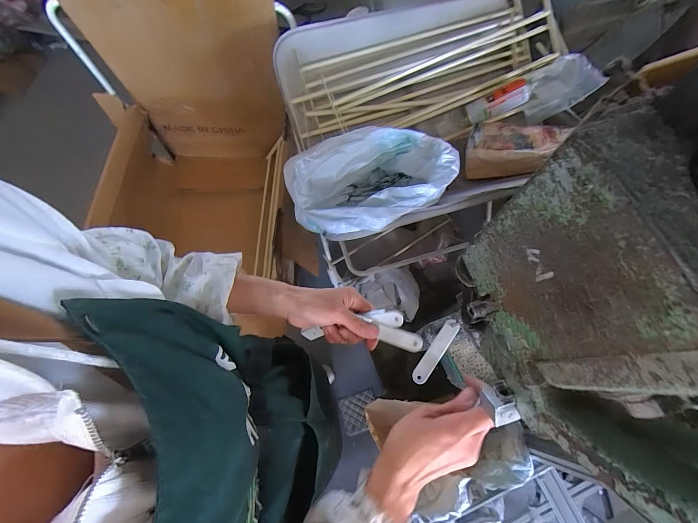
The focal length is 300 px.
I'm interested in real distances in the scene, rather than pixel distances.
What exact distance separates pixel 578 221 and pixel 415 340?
0.863ft

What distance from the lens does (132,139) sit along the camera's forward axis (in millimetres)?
1371

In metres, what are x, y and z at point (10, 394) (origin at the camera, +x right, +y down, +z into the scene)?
(-0.147, 0.058, 0.132)

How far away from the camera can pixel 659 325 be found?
0.10 m

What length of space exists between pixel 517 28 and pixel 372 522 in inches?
46.14

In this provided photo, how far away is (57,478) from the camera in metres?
0.15

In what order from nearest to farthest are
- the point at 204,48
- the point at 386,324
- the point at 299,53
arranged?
the point at 386,324 → the point at 299,53 → the point at 204,48

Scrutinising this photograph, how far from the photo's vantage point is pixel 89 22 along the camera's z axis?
3.111ft

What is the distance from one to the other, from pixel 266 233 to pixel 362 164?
102.7 centimetres

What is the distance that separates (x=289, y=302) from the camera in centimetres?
36.1

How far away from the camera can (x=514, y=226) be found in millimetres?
156

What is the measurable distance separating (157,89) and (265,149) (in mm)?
479

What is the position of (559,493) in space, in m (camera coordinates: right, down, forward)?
(0.747, 0.826, 1.075)

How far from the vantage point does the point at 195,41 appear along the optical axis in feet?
3.36

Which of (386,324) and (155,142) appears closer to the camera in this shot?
(386,324)

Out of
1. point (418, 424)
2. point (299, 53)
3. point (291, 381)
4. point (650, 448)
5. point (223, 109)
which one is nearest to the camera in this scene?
point (650, 448)

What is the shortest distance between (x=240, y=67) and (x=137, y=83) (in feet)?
1.34

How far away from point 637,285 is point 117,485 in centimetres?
24.2

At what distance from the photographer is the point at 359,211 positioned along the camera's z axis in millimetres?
593

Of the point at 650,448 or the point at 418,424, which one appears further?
the point at 418,424

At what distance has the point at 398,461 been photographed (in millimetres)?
287

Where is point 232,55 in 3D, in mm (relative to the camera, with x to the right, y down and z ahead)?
(-416, -736, 1079)

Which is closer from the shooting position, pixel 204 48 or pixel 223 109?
pixel 204 48
